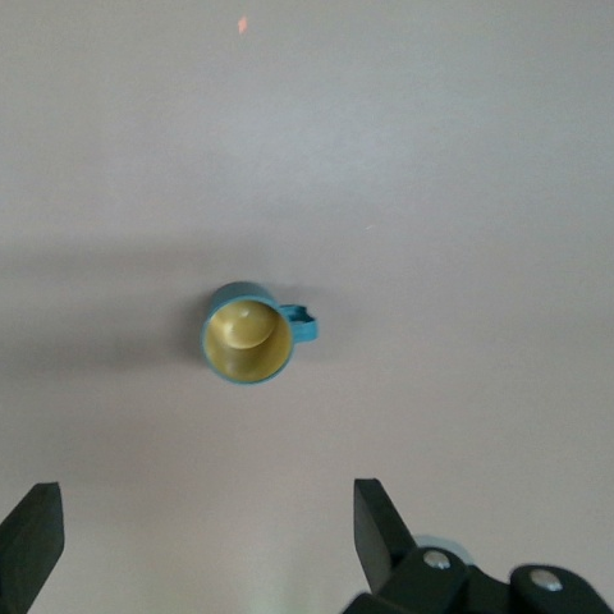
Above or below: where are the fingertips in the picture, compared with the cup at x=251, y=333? below
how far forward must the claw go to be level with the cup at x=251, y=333 ~34.1 centimeters
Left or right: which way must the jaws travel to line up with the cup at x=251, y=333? right
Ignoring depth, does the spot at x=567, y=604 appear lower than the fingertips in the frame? yes
